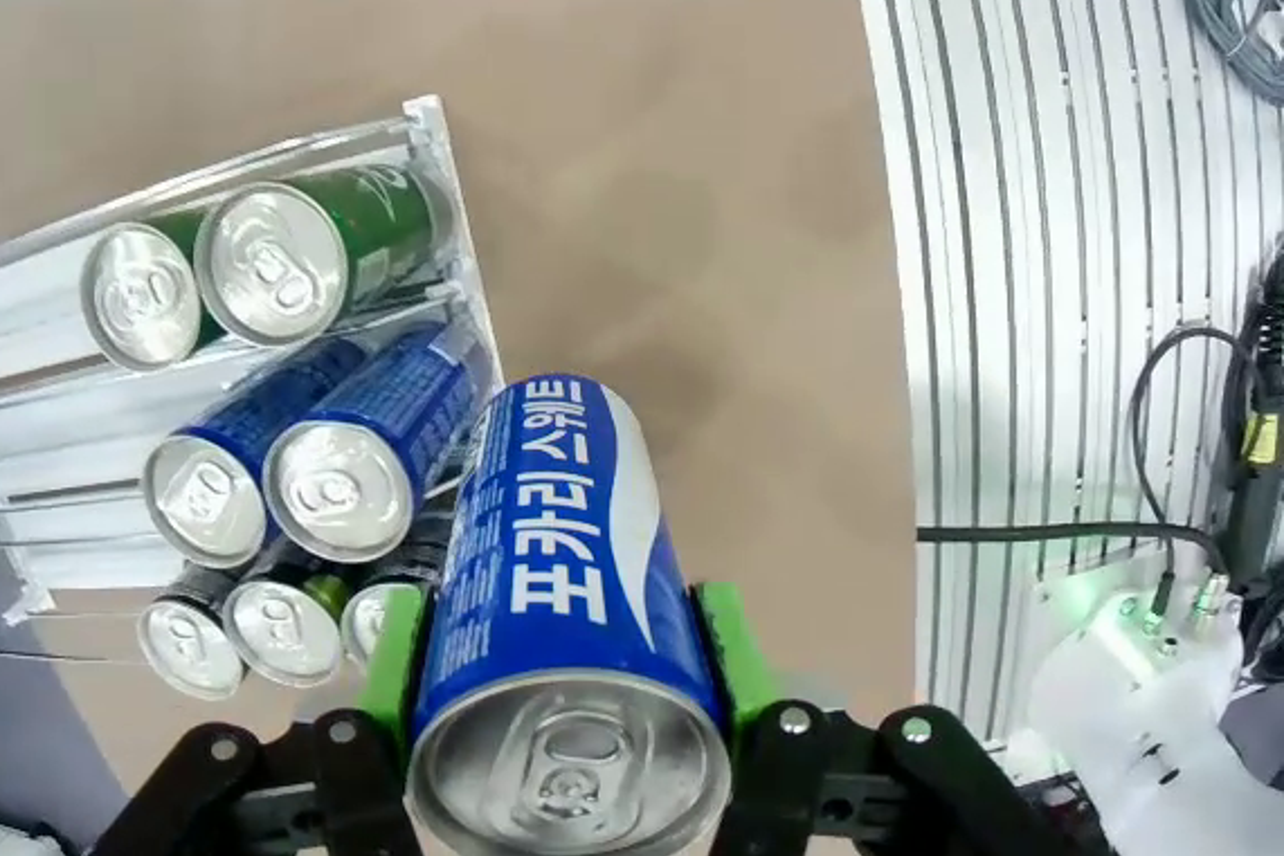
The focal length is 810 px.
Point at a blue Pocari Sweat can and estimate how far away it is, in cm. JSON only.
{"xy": [567, 760], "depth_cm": 10.8}
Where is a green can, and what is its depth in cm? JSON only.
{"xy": [297, 252], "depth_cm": 23.4}
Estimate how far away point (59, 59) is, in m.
0.359
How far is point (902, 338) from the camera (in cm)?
36.4
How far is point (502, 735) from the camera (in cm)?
10.8
